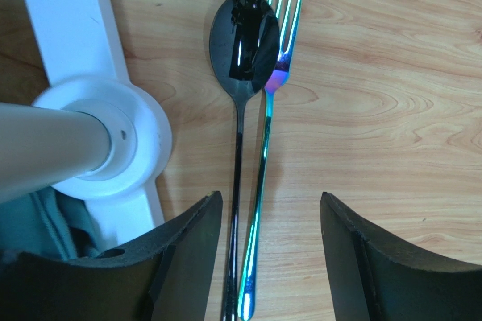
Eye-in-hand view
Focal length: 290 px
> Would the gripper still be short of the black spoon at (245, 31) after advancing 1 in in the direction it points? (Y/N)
Y
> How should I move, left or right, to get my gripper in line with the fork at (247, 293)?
Left
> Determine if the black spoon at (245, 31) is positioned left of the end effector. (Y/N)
Y
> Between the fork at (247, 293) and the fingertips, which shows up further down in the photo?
The fork at (247, 293)
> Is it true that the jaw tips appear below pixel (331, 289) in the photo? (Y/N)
N
